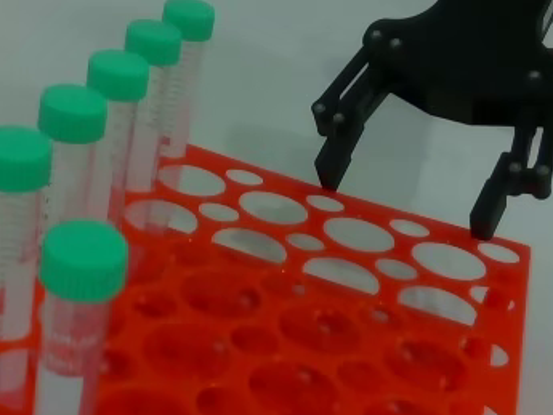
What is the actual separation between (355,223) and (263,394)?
0.20 metres

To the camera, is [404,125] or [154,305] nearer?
[154,305]

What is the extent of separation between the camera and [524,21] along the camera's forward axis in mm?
437

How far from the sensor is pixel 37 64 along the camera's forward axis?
590mm

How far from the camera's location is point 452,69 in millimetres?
435

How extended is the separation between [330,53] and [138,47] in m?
0.37

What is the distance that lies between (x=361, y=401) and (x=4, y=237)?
0.392 ft

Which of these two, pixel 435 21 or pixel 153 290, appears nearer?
pixel 153 290

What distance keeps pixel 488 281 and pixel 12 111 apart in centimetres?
28.1

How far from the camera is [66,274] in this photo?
220mm

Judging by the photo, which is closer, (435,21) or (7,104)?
(435,21)

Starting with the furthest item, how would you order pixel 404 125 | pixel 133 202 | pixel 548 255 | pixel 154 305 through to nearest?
pixel 404 125 > pixel 548 255 > pixel 133 202 > pixel 154 305

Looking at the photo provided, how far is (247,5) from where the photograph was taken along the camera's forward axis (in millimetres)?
762

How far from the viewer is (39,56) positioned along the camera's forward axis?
602 millimetres

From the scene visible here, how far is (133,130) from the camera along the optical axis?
1.115 ft

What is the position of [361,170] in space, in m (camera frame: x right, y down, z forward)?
(0.048, -0.021, 0.561)

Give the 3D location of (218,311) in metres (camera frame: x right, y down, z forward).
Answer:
(-0.020, 0.036, 0.337)

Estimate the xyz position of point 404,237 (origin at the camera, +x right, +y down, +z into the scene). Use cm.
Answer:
(5.1, 1.2, 39.9)

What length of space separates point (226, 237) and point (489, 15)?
0.15 metres

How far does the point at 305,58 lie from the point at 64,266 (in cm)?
49.2

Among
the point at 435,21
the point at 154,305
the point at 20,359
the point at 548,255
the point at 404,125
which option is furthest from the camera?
the point at 404,125

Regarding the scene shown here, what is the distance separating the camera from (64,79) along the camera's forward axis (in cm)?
58.2

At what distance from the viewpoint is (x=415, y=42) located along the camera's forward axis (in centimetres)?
44.2
